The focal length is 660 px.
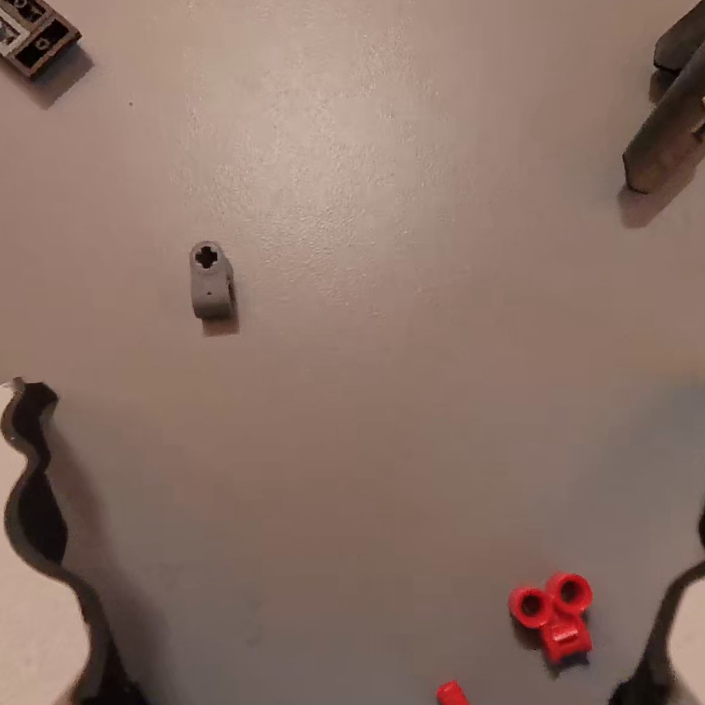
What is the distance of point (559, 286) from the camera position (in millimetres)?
147

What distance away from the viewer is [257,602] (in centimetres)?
13.2

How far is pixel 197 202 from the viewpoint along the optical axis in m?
0.157

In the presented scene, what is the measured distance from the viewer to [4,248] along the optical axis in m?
0.157

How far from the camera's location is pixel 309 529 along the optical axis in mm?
135

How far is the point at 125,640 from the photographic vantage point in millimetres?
131

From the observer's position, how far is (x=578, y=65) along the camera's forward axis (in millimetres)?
161
